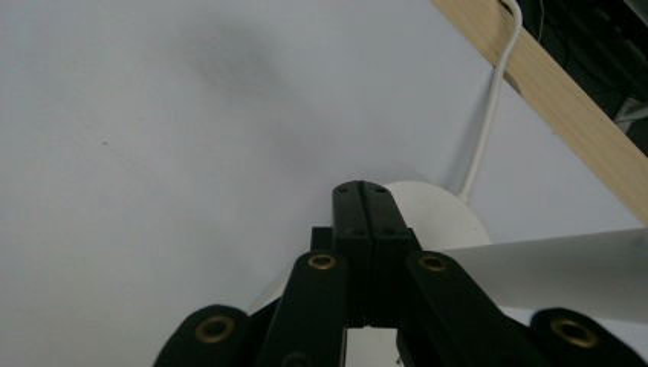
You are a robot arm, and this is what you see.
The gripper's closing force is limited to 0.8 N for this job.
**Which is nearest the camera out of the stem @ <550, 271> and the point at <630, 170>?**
stem @ <550, 271>

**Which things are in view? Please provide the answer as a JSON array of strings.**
["black gripper", "white cable", "round white base", "pale stem", "white surface", "light wooden edge"]

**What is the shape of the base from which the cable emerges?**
The base appears to be round, like a disc.

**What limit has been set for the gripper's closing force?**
The gripper's closing force is limited to 0.8 N.

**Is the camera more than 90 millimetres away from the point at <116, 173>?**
yes

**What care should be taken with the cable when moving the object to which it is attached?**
The object should be moved gently so that the cable is not pulled taut or snagged.

